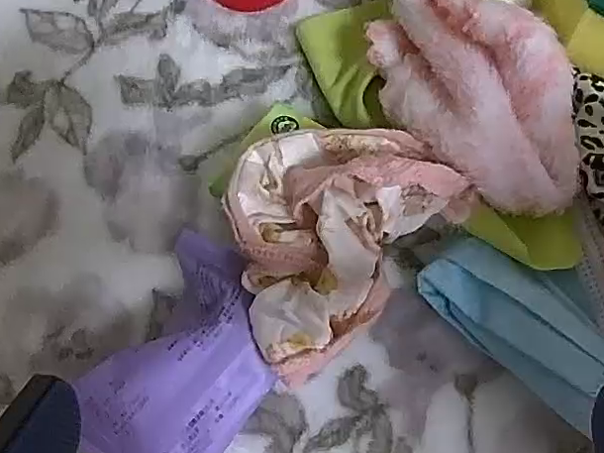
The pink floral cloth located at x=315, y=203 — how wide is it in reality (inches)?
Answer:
3 in
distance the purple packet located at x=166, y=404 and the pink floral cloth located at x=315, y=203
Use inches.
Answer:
3 in
